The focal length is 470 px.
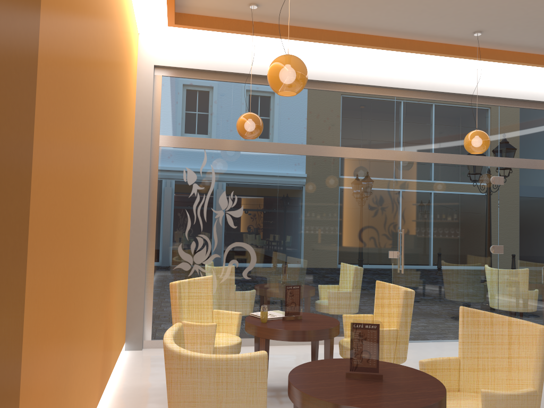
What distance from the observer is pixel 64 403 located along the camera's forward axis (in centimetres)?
250

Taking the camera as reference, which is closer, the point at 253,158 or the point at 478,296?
the point at 253,158

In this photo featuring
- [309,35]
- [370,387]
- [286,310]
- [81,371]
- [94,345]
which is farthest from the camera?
[309,35]

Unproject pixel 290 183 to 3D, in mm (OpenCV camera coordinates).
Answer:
(249, -270, 6227)

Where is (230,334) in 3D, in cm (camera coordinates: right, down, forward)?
(-41, 128, 464)

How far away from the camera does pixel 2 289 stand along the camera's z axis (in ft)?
5.05

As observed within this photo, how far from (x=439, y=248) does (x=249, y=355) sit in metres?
5.29

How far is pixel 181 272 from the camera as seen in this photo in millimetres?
5897

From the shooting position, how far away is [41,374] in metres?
2.04

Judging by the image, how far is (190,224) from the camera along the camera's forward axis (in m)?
5.95

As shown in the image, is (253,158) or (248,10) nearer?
(248,10)

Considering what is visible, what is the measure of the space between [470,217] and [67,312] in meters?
5.78

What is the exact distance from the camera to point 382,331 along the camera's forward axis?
2.69 meters

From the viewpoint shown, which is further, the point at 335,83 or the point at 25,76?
the point at 335,83

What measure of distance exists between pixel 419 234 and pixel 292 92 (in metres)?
3.79

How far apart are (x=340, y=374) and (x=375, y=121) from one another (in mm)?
4424

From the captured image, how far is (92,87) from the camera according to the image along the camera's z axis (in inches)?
116

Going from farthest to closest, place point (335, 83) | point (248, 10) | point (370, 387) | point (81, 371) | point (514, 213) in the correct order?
point (514, 213)
point (335, 83)
point (248, 10)
point (81, 371)
point (370, 387)

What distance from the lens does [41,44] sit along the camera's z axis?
1859 mm

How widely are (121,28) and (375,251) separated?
416cm

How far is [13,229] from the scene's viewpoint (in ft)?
5.29

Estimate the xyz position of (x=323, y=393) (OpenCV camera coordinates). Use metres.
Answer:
(0.27, 0.98, 2.44)

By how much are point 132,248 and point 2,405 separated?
4207 mm
